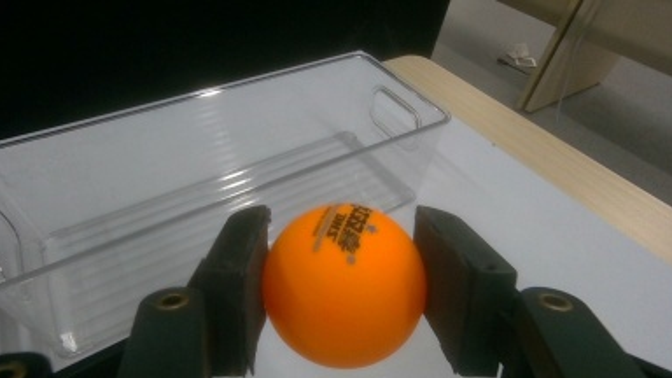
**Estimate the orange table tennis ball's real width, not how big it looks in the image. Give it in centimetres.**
3.4 cm

